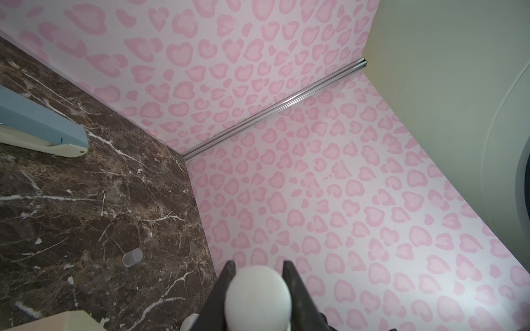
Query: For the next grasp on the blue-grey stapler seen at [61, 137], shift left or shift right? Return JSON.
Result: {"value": "left"}
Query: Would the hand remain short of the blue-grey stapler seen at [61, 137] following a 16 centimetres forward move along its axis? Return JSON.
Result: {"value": true}
